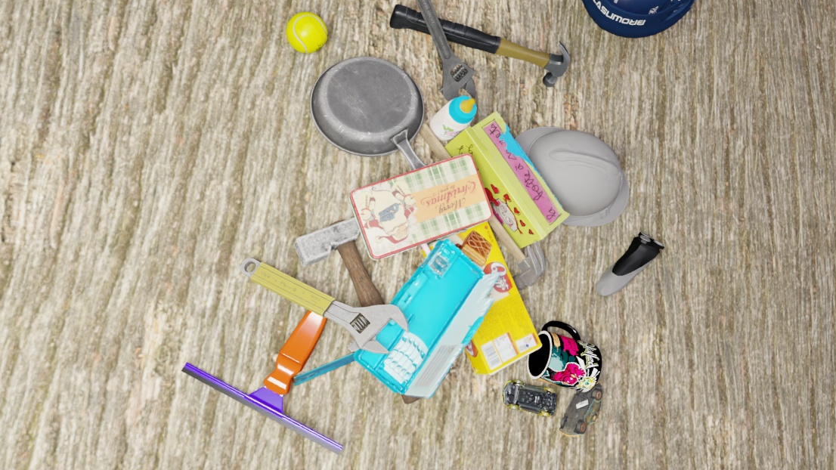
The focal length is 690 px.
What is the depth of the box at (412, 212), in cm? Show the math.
Endpoints: (359, 226), (482, 185)
Real size ≈ 20.2 cm
Size in the image = √((482 - 359)² + (226 - 185)²) = 130 px
Depth = focal length · real size / size in the image = 690 · 20.2 / 130 = 107.2 cm
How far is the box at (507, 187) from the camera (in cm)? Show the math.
Endpoints: (468, 127), (548, 235)
Real size ≈ 22.8 cm
Size in the image = √((548 - 468)² + (235 - 127)²) = 134 px
Depth = focal length · real size / size in the image = 690 · 22.8 / 134 = 117.4 cm
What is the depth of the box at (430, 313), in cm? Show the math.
Endpoints: (473, 261), (385, 385)
Real size ≈ 22.0 cm
Size in the image = √((473 - 385)² + (385 - 261)²) = 152 px
Depth = focal length · real size / size in the image = 690 · 22.0 / 152 = 99.9 cm
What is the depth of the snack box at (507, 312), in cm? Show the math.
Endpoints: (455, 234), (511, 364)
Real size ≈ 23.3 cm
Size in the image = √((511 - 455)² + (364 - 234)²) = 142 px
Depth = focal length · real size / size in the image = 690 · 23.3 / 142 = 113.2 cm
